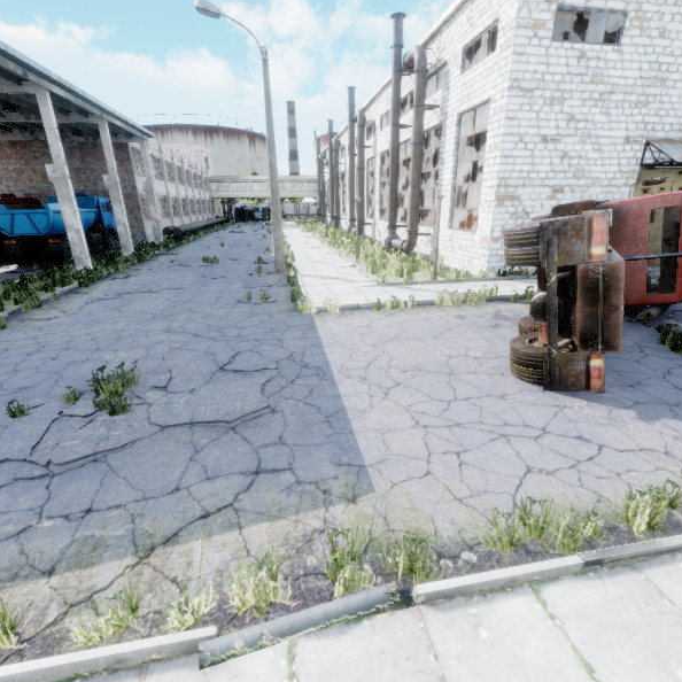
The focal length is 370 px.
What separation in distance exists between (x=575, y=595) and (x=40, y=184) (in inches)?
1498

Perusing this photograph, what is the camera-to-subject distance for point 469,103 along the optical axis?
1592 cm

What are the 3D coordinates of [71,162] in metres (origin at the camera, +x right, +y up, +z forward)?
(-20.32, 13.49, 28.21)

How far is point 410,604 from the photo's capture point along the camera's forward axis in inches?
116

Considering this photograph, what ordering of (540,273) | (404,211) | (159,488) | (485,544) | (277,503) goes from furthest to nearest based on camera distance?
(404,211), (540,273), (159,488), (277,503), (485,544)

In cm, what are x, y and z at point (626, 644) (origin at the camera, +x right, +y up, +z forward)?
(207, -220, 262)

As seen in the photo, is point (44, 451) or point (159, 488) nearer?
point (159, 488)

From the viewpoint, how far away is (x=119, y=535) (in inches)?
143

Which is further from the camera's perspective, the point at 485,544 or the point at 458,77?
the point at 458,77

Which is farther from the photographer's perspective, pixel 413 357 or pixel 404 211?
pixel 404 211

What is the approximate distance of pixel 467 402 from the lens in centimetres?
590

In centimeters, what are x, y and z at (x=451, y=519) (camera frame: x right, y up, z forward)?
(113, -182, 371)

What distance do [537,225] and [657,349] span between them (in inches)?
190

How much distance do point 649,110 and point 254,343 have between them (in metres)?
18.0

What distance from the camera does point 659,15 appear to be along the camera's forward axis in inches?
524

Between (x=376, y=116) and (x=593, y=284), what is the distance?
29.8 meters

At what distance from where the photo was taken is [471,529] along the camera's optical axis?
11.8ft

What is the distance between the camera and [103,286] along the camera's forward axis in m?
15.3

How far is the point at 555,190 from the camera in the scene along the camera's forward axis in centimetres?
1487

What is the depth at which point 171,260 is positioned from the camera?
22.3m

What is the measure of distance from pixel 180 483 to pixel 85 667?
1.86 m

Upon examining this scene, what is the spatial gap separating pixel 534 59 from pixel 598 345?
12971 millimetres

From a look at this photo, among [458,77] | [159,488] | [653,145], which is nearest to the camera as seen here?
[159,488]
